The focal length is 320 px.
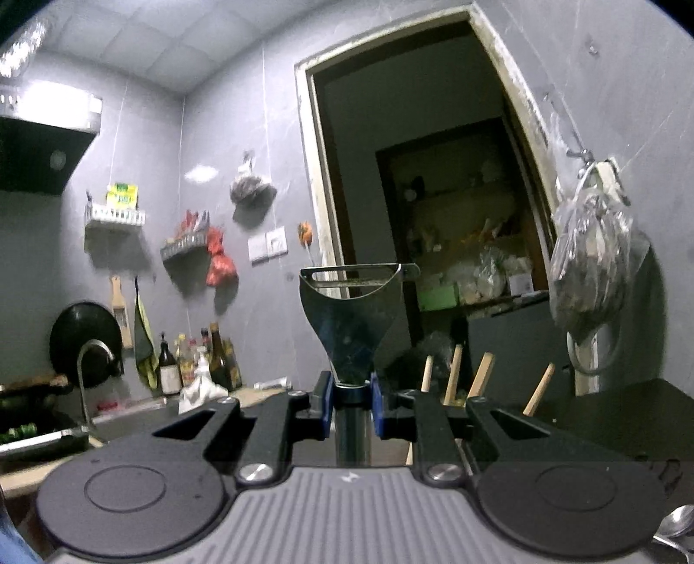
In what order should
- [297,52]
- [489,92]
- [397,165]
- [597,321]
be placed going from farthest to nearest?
[397,165], [489,92], [297,52], [597,321]

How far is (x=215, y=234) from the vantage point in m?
1.20

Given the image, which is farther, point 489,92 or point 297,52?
point 489,92

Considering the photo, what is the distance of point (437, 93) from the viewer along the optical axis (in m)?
1.79

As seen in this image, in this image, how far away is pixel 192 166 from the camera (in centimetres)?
129.1

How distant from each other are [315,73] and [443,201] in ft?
4.06

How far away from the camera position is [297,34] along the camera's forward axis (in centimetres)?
103.2

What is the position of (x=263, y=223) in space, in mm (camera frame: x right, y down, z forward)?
(-324, -291, 1118)

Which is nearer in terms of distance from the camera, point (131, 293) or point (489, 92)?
point (131, 293)

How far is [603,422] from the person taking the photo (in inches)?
14.55

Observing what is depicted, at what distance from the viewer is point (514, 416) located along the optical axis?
0.253 feet

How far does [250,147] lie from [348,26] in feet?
2.15

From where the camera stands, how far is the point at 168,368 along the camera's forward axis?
3.702 ft

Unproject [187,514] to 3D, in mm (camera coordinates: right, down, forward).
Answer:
(-27, 34, 39)

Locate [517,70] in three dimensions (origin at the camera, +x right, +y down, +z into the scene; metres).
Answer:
(0.500, -0.707, 0.694)

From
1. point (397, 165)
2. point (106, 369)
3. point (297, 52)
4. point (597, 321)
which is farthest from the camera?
point (397, 165)

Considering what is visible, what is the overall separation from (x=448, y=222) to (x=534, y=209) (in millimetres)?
582

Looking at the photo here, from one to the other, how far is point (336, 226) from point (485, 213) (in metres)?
1.27

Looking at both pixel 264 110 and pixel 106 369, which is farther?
pixel 264 110

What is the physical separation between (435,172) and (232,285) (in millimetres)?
1552

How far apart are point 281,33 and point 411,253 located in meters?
1.57

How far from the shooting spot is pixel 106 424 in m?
0.77

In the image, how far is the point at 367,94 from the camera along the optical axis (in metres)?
1.76
